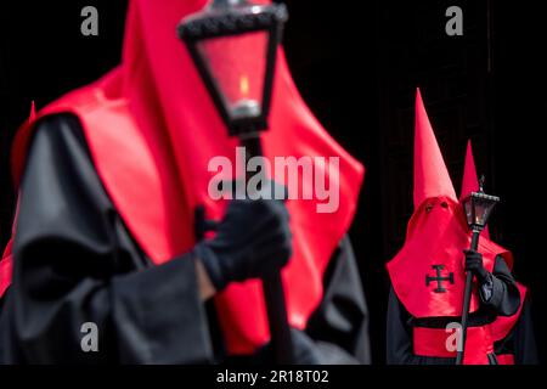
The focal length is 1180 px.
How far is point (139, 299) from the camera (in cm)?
270.8
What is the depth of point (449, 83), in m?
6.05
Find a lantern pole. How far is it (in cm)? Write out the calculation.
Position in the image: (475, 248)
Endpoints: (458, 362), (483, 175)
Apparent span = sqrt((483 - 458)**2 + (362 - 175)**2) = 189 px
Physical span ~ 77.0 cm
Depth = focal length * physical span / apparent span = 1180 * 77.0 / 189 = 480.7 cm
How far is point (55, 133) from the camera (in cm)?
278.7
